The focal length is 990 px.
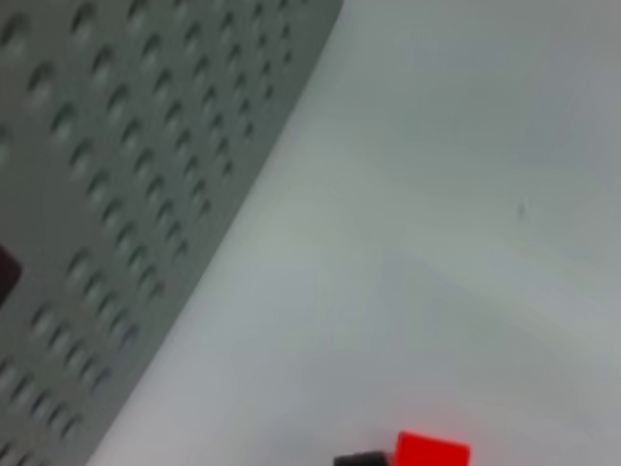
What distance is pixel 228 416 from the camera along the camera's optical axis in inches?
8.88

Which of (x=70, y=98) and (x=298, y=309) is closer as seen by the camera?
(x=70, y=98)

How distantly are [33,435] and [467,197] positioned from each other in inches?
4.79

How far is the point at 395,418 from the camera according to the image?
0.225 m

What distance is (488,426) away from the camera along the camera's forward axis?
225 mm

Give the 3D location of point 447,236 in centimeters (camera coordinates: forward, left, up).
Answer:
(24.1, -3.3, -0.1)

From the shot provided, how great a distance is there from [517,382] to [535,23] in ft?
0.321

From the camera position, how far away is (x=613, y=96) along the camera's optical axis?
0.256 meters

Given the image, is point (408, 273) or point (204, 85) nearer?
point (204, 85)

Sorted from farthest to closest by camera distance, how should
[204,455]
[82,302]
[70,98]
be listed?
[204,455] → [82,302] → [70,98]

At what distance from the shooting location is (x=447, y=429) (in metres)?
0.224

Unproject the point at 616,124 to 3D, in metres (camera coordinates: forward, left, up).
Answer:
(0.253, -0.077, 0.028)

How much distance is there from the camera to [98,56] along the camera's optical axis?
0.449 feet

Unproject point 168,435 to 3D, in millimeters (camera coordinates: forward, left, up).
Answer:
(224, 32, -46)

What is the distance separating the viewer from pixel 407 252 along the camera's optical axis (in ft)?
0.787

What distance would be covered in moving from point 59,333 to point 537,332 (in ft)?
0.380

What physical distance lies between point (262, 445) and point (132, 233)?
0.233 ft

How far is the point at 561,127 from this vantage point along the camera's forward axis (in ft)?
0.828

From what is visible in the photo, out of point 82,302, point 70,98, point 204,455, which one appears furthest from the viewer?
point 204,455

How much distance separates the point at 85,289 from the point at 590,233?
0.129 metres

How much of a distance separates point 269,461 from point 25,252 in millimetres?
100

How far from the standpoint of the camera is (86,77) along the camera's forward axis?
0.136 meters

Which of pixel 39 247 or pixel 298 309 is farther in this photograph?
pixel 298 309
